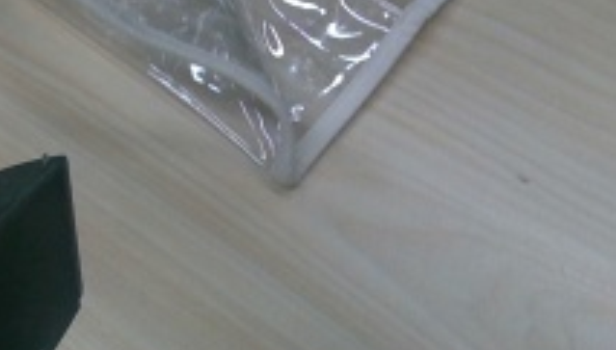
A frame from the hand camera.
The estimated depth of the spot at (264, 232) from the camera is 235 millimetres.
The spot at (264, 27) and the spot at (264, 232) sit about 97 millimetres from each other.
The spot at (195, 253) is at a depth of 232 millimetres.
